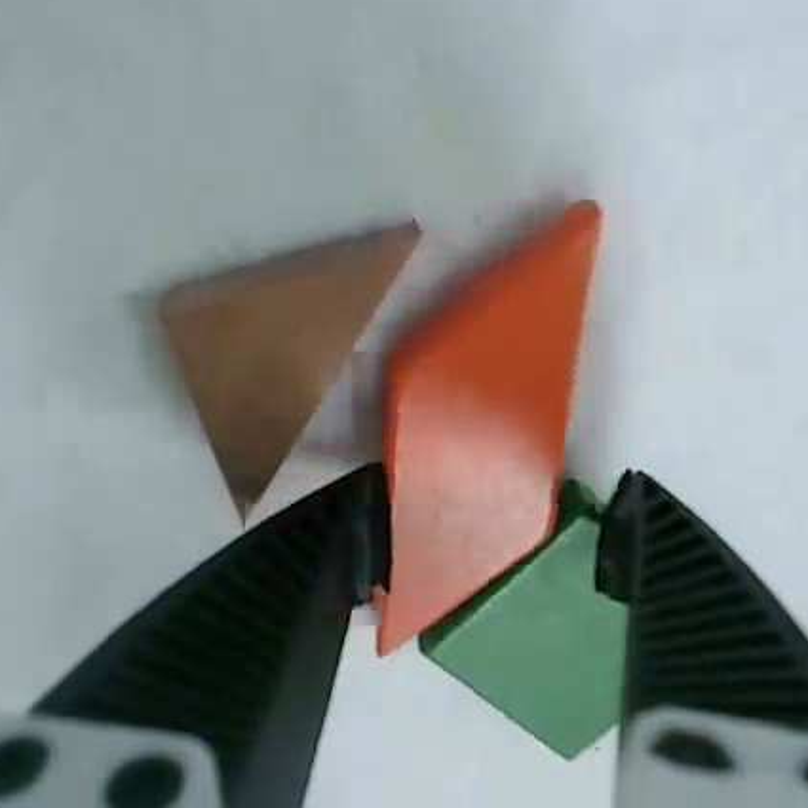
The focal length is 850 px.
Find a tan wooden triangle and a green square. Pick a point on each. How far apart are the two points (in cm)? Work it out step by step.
Tan wooden triangle: pixel (270, 333), depth: about 11.1 cm
Green square: pixel (537, 647), depth: about 12.9 cm
Difference across the image: about 5.9 cm
Depth difference = 12.9 - 11.1 = 1.8 cm
Distance = sqrt(difference across the image^2 + depth difference^2) = sqrt(5.9^2 + 1.8^2) = 6.2 cm
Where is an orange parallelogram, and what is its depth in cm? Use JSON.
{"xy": [489, 398], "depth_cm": 11.2}
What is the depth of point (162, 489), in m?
0.123
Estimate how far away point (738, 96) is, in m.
0.110
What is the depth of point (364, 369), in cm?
11.9
